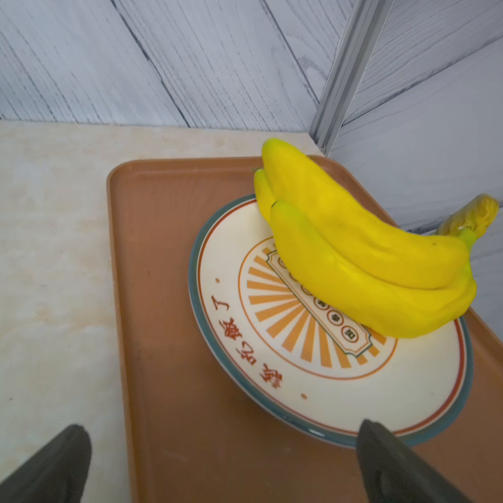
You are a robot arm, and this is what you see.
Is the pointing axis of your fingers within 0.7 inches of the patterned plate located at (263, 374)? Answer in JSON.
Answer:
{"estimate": false}
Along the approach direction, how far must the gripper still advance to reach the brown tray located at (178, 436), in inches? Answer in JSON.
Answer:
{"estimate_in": 1.2}
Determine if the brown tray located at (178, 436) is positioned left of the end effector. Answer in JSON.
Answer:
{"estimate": true}
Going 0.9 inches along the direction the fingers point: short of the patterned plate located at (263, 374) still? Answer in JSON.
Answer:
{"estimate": true}
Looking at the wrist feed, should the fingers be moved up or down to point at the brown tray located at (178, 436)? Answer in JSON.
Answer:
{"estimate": "down"}
